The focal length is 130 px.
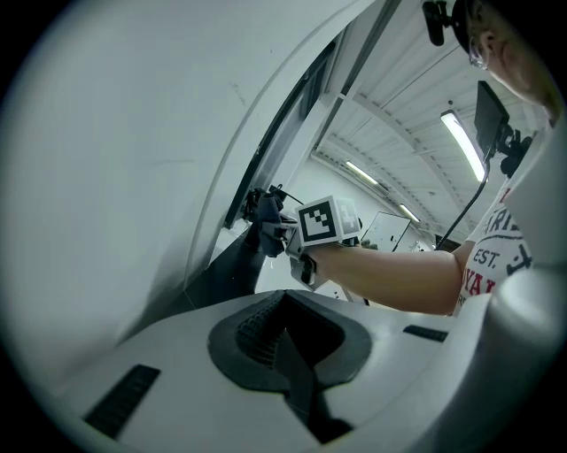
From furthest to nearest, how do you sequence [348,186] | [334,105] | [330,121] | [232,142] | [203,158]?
[348,186] > [330,121] > [334,105] > [232,142] > [203,158]

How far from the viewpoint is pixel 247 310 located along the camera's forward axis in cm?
7.3

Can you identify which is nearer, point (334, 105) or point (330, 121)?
point (334, 105)

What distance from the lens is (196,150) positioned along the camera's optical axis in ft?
0.367

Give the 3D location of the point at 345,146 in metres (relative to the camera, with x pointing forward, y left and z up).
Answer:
(3.246, -1.760, 2.255)

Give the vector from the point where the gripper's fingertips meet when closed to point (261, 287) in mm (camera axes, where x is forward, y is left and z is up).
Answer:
(179, 58, -88)

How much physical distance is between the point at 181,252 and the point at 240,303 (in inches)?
5.76

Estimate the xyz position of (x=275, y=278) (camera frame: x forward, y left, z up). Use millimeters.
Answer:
(343, 23, -140)

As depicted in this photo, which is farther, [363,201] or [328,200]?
[363,201]

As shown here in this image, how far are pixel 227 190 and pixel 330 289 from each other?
0.423m

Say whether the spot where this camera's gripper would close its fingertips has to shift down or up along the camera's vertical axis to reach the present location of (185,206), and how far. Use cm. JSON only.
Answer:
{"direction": "up", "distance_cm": 7.7}

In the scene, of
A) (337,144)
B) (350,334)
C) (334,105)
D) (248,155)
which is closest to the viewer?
(350,334)

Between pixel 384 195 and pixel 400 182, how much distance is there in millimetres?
724

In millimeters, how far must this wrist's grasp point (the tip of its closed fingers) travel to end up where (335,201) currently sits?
130

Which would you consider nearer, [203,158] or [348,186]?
[203,158]

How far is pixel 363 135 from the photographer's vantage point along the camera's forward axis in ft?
8.110

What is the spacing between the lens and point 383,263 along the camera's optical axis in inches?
5.74

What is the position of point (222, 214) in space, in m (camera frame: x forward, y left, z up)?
(0.261, 0.125, 0.024)

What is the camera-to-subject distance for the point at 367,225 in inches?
171.41

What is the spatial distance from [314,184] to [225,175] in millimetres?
4581

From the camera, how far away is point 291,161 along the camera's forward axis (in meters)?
1.779

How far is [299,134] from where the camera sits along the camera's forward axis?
167.0 cm

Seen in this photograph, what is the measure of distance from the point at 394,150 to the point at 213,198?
3.687 m

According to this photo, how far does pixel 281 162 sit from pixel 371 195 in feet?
12.929

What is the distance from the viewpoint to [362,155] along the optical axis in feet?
10.695

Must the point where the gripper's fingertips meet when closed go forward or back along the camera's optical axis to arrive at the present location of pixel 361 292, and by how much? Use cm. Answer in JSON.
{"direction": "forward", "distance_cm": 4.7}

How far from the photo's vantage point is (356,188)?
4220mm
